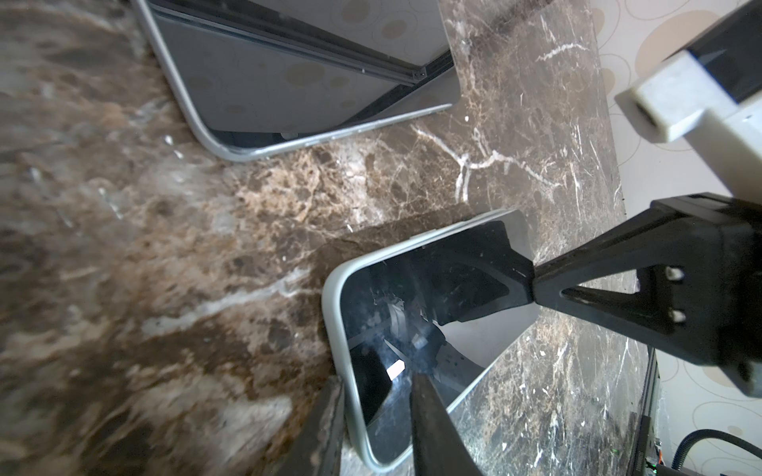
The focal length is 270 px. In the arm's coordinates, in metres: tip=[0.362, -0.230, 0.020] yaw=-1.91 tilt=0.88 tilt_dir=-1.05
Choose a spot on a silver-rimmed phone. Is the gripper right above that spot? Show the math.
Silver-rimmed phone: at (422, 311)
Where the gripper would land: (369, 389)
Gap right in the image ≈ 0.027 m
Gap up in the image ≈ 0.025 m
Image right, in the arm's axes = (cos(yaw), sin(yaw)) = (cos(-1.91), sin(-1.91)) = (-0.333, -0.943)
Image up, in the arm's axes = (-sin(yaw), cos(yaw)) = (0.943, -0.333)
Move = gap right × image right + gap up × image up = 0.027 × (-0.333, -0.943) + 0.025 × (0.943, -0.333) = (0.015, -0.034) m
Target = tip + move = (0.362, -0.230) + (0.015, -0.034) = (0.377, -0.264) m
Distance to move = √(0.015² + (-0.034)²) = 0.037 m
Lined up (within 0.02 m)? 0.037 ≥ 0.02, so no
